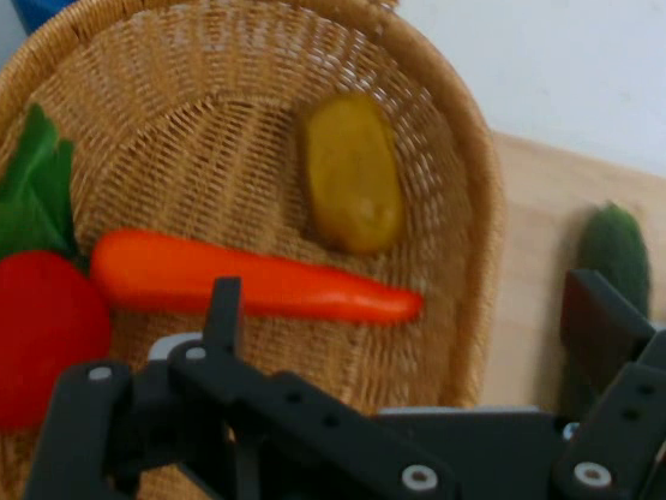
If you measured from the camera, would the red tomato or the carrot be closer?
The red tomato is closer to the camera.
The brownish potato width?
Approximately 5 centimeters.
What's your best estimate of how long the brownish potato is?
Approximately 9 centimeters.
The basket is how far from the camera?
Looks like 44 centimeters.
Camera-to-brownish potato range?
That's 38 centimeters.
